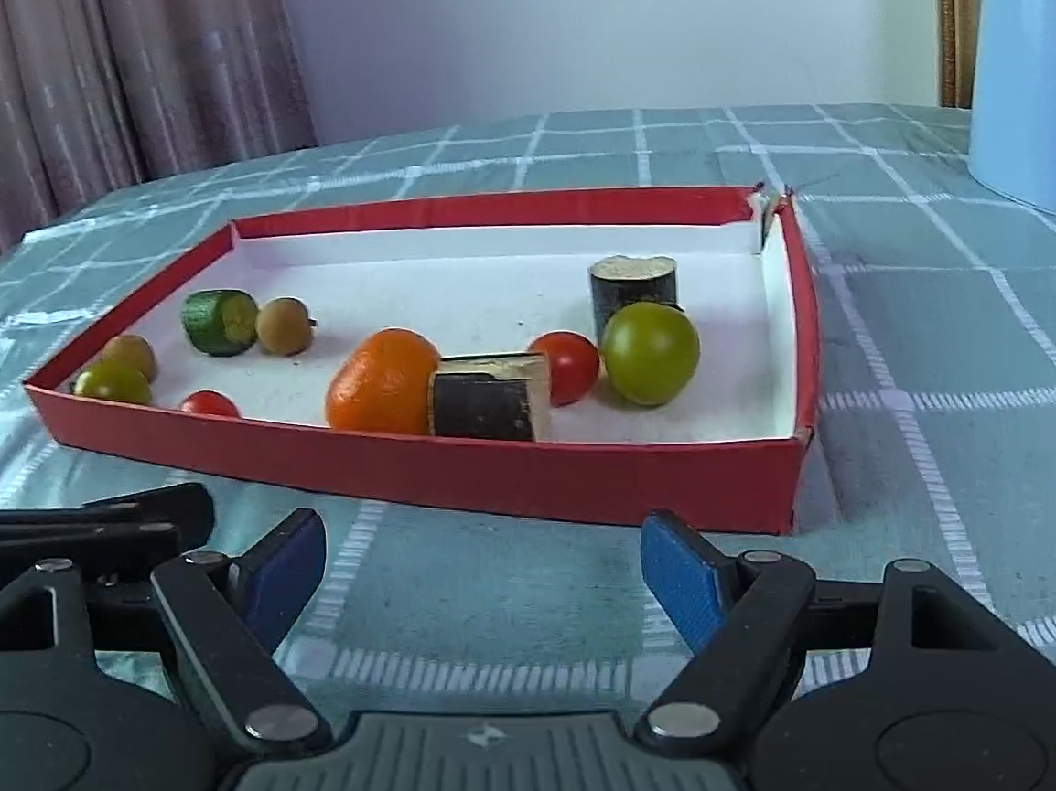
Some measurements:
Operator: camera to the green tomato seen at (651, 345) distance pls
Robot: 22.6 cm
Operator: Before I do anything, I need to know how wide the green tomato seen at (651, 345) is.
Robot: 3.5 cm
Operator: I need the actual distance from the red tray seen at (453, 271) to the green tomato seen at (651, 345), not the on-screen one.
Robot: 15.6 cm
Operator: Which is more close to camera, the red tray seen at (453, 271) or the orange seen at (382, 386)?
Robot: the orange
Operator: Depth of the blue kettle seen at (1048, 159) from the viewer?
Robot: 32.1 cm
